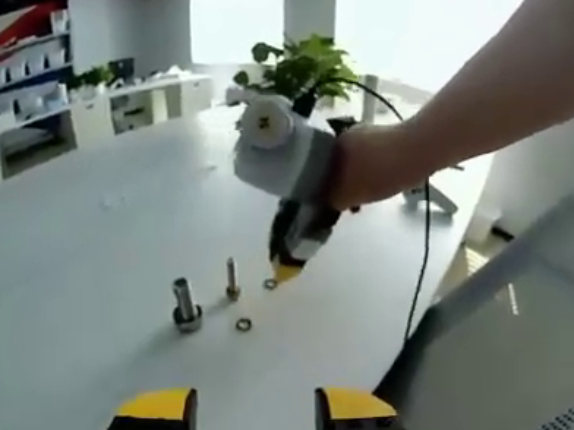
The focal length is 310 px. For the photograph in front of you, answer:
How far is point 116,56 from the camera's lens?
431.1 cm

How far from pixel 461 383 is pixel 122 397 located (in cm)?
37.7

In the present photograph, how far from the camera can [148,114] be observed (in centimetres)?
381.9

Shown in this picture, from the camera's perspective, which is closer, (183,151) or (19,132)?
(183,151)

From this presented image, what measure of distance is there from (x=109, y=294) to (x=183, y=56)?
4651mm

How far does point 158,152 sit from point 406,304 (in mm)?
792

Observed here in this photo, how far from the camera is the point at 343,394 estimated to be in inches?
3.69

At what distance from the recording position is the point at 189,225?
524 millimetres

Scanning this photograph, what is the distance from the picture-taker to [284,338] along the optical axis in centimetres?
33.3

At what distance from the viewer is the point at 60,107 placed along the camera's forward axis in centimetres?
226.4

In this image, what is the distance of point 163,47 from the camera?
4260 mm

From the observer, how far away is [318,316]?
0.365 metres

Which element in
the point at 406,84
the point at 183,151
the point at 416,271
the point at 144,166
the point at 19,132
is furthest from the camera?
the point at 19,132

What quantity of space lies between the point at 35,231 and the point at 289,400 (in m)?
0.590

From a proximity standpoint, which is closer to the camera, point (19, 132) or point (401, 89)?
point (401, 89)

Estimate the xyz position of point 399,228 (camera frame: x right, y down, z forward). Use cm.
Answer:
(21.0, 2.2, 55.5)

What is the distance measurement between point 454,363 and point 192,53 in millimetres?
4692

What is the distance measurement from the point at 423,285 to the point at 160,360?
371 mm

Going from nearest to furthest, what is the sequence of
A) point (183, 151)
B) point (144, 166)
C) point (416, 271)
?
1. point (416, 271)
2. point (144, 166)
3. point (183, 151)

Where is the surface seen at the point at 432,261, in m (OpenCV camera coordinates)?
(0.245, 0.070, 0.475)

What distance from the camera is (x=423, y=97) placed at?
2.211 metres

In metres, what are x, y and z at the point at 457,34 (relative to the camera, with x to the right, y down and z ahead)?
(1.317, -1.401, 1.805)
